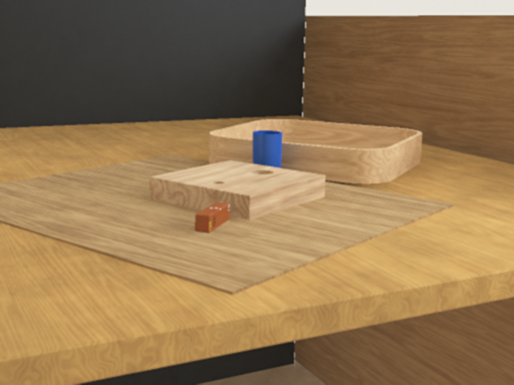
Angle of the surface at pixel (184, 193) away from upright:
0 degrees
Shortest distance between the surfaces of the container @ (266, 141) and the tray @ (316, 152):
0.010 m
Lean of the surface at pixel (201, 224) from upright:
0 degrees
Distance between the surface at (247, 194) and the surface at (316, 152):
0.225 m
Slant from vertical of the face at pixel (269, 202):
0 degrees
